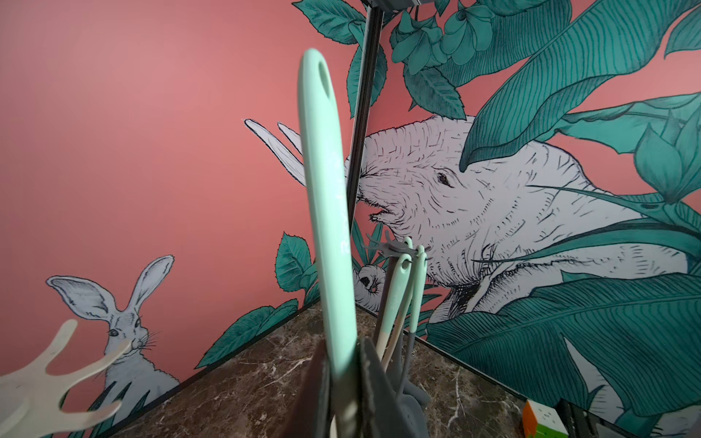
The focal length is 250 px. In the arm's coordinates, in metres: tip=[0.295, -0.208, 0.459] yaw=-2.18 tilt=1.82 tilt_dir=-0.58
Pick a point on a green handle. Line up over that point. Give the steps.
Green handle: pixel (326, 190)
Going straight down, the gripper lands at: (344, 351)
Gap right in the image ≈ -0.012 m
Gap up in the image ≈ -0.004 m
Image right, in the arm's axes = (cos(yaw), sin(yaw)) = (cos(-2.18), sin(-2.18)) = (-0.572, -0.820)
Image up, in the arm's axes = (-sin(yaw), cos(yaw)) = (0.820, -0.572)
Move = gap right * image right + gap up * image up = -0.012 * (-0.572, -0.820) + (-0.004) * (0.820, -0.572) = (0.004, 0.012) m
New position = tip + move = (0.295, -0.208) + (0.004, 0.012) = (0.299, -0.196) m
Length of the move = sqrt(0.004^2 + 0.012^2) = 0.013 m
Lined up before moving (within 0.02 m)? 0.013 < 0.02, so yes
